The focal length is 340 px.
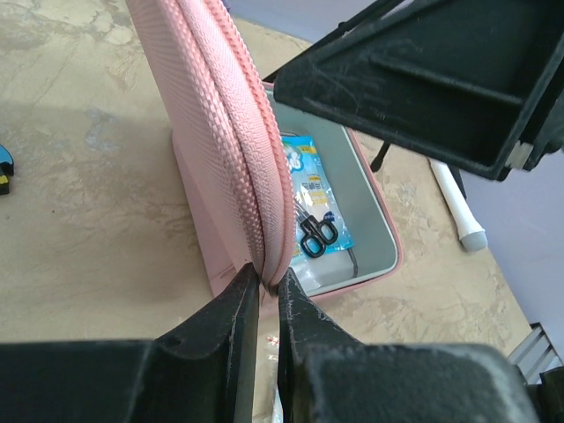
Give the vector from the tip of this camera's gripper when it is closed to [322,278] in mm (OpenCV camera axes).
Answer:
(51, 56, 283)

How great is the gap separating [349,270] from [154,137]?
29.6cm

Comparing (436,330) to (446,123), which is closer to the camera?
(446,123)

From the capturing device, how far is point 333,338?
74mm

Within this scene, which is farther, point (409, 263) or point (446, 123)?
point (409, 263)

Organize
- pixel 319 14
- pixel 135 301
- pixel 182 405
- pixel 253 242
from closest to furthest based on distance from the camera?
1. pixel 182 405
2. pixel 253 242
3. pixel 135 301
4. pixel 319 14

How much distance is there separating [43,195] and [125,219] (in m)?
0.070

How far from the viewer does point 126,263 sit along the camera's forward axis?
1.026ft

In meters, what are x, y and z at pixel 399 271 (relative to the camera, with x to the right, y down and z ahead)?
(0.177, 0.091, 0.543)

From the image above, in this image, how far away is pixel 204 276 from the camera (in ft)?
1.153

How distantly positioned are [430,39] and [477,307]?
2.116ft

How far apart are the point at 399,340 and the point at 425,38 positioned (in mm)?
443

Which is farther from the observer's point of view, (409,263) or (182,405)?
(409,263)

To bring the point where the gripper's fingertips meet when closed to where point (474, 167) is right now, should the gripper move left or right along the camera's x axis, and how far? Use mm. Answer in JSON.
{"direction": "right", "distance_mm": 74}

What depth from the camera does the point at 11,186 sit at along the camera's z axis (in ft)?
0.942

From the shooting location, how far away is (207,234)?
0.350m

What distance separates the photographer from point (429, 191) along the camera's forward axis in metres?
0.725

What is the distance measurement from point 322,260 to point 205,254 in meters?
0.159

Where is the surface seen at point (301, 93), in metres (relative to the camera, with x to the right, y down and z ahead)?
(0.005, -0.044, 0.125)

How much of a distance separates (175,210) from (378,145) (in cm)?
45.6

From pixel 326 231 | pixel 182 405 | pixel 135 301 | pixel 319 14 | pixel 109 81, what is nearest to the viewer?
pixel 182 405

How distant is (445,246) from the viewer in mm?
662

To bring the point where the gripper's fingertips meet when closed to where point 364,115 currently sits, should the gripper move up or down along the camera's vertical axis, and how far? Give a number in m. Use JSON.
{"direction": "up", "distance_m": 0.060}

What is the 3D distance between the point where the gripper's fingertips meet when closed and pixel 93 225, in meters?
0.235

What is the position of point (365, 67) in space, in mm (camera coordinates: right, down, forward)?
(27, -51, 119)

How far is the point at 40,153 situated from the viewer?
0.312 metres

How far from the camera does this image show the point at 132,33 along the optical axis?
0.440 m
